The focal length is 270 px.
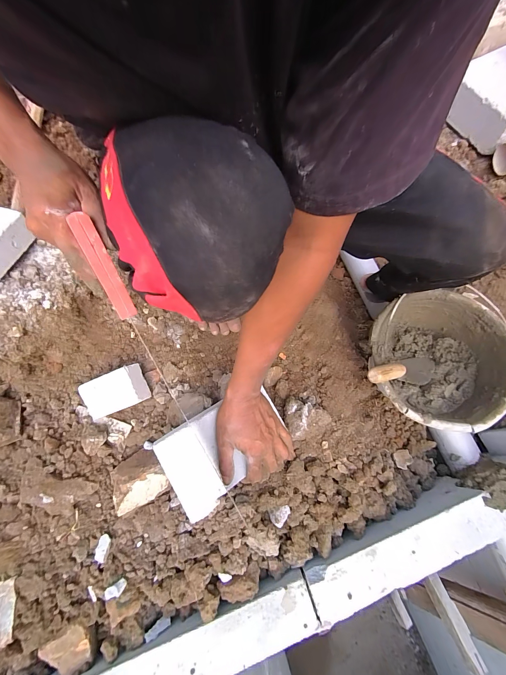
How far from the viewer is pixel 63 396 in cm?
54.4

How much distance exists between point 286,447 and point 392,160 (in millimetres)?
385

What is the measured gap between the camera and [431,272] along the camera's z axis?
1.337 feet

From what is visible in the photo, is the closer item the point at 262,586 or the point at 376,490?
the point at 262,586

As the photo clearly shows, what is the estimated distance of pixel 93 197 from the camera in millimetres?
280

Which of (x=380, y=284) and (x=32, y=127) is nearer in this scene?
(x=32, y=127)

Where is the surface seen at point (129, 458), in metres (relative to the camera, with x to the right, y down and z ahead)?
(-0.228, 0.225, 0.492)

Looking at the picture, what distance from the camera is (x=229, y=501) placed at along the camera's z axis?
0.470 meters

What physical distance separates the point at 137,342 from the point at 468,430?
2.252 ft

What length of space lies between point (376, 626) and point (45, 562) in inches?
76.06

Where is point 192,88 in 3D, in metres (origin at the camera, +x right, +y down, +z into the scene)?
(-0.038, -0.156, 0.166)

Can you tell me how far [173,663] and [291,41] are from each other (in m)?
0.761

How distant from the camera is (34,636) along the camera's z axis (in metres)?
0.422

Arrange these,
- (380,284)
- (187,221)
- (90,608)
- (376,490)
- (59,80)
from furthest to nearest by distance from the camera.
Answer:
(380,284), (376,490), (90,608), (59,80), (187,221)

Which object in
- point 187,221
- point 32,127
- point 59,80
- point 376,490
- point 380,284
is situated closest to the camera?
point 187,221

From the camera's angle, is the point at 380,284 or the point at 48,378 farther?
the point at 380,284

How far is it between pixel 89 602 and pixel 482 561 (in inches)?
44.85

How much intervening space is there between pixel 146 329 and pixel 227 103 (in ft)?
1.533

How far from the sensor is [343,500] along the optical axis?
52.7 centimetres

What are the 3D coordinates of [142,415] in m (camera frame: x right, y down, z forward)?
(-0.215, 0.153, 0.519)

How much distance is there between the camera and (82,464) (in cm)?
48.9

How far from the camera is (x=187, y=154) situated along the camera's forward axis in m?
0.145

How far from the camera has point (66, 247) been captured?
0.269 metres
